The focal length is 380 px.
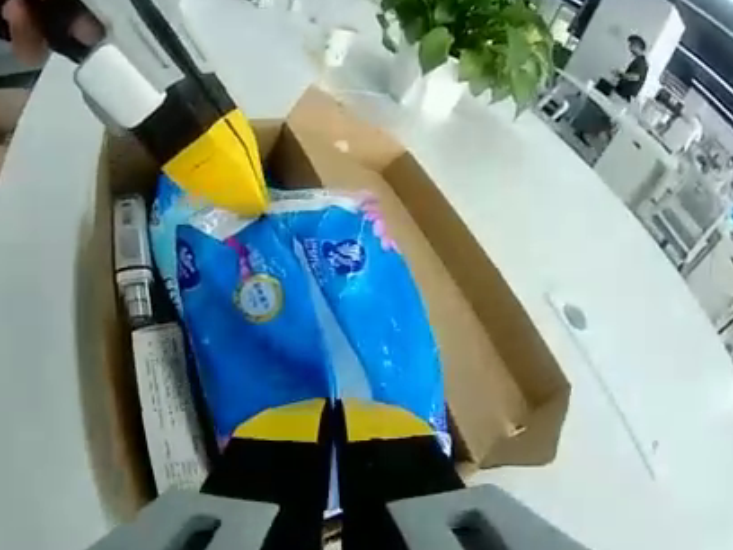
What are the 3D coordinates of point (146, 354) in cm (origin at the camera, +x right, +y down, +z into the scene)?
(-10.9, 4.3, 16.5)

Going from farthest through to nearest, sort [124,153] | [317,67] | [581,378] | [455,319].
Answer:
[317,67]
[581,378]
[455,319]
[124,153]

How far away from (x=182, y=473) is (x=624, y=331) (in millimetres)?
548

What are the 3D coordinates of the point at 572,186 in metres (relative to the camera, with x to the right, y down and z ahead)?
(0.448, -0.178, 0.715)

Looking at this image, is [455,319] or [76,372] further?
[455,319]

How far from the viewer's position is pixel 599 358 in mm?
395

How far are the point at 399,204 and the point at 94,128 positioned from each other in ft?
1.197

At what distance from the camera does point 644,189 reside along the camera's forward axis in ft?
7.843

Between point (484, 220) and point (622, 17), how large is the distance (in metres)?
5.510

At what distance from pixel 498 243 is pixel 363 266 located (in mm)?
355

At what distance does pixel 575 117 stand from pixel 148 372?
421.2 centimetres

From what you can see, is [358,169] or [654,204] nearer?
[358,169]

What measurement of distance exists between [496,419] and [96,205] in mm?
280

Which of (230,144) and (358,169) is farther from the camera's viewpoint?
(358,169)

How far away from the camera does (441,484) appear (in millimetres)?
69

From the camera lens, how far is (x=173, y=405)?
15.7 cm

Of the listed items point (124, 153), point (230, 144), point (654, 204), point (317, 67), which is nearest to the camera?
point (230, 144)

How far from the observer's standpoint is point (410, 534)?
53mm

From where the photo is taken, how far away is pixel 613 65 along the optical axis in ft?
12.182

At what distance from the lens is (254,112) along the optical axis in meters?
0.455

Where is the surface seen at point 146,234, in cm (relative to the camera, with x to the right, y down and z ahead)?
(-16.4, -2.7, 24.8)

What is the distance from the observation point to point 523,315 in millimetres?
310

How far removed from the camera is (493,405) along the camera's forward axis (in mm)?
232
